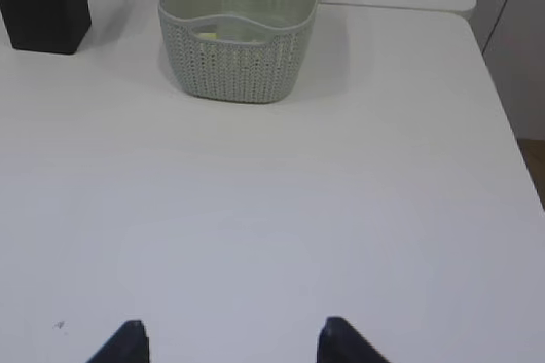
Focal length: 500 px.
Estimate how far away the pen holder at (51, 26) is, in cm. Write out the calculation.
Real size ~ 9.0 cm
Edge pixels: (6, 27), (88, 27)
Apparent size = 88 - 6 = 82 px
Depth = focal length * real size / apparent size = 500 * 9.0 / 82 = 54.9 cm
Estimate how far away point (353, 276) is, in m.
0.40
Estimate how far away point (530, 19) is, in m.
1.27
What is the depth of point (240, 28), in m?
0.50
